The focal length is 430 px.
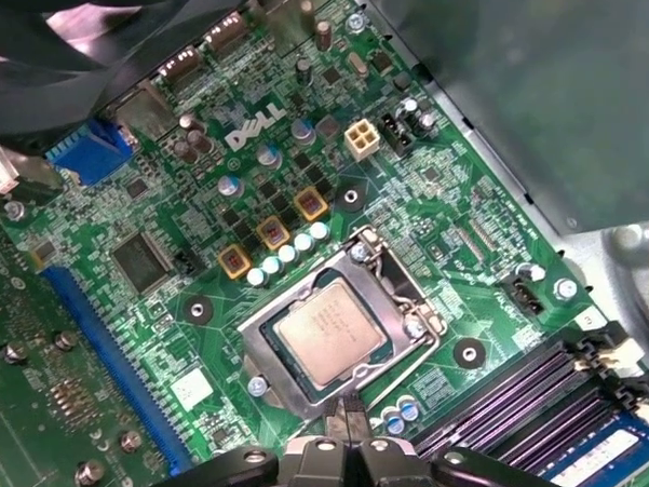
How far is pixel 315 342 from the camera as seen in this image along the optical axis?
0.528ft

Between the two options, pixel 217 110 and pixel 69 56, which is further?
pixel 217 110

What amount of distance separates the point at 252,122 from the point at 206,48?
37 mm

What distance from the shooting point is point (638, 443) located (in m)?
0.135

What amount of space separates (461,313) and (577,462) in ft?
0.198

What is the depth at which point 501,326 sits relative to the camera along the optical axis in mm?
164

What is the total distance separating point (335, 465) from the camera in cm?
10.1

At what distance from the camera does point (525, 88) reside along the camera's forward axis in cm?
13.4

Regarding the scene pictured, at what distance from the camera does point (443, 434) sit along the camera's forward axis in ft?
0.509

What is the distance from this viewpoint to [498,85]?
0.145 metres

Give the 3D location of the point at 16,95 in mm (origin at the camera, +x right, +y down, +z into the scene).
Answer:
(-79, -38, 107)

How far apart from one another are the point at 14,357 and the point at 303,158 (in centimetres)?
11.8

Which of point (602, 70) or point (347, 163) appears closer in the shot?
point (602, 70)

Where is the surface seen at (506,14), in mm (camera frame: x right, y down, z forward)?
(51, -64, 120)

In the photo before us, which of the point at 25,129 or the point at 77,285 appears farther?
the point at 77,285

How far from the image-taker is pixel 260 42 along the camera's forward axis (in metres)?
0.177

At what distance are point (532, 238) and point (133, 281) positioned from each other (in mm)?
159

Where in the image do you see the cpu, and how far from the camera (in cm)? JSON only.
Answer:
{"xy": [329, 332], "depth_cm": 16.1}
